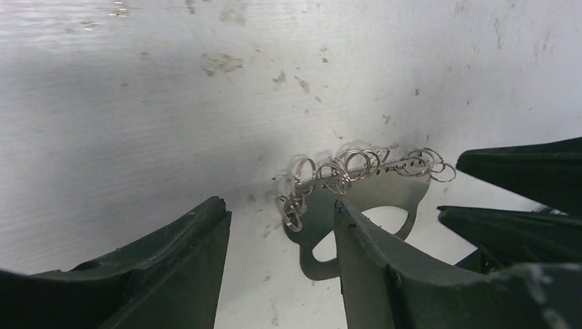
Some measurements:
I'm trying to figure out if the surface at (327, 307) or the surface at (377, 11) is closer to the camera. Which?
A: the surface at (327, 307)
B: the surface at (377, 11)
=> B
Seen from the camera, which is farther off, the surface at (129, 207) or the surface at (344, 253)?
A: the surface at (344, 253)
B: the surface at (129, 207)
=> B
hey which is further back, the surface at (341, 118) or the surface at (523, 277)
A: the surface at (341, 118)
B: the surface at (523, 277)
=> A
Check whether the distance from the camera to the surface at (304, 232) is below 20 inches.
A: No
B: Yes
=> B
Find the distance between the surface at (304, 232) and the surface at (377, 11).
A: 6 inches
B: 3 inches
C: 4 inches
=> A
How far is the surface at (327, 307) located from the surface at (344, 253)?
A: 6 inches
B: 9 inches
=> A
